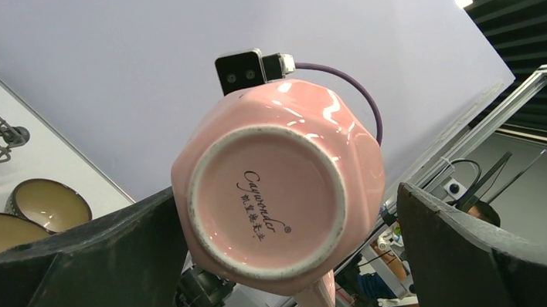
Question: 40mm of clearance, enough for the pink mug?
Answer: No.

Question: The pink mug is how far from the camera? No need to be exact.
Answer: 96mm.

